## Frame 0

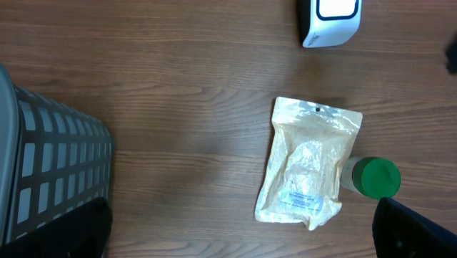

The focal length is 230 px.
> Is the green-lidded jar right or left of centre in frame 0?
Right
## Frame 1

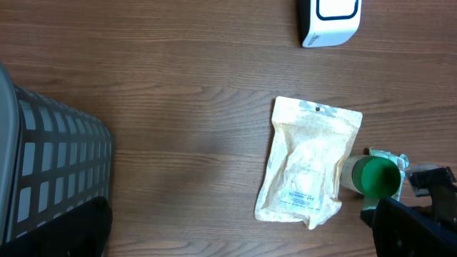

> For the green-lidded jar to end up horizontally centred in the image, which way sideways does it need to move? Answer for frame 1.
Left
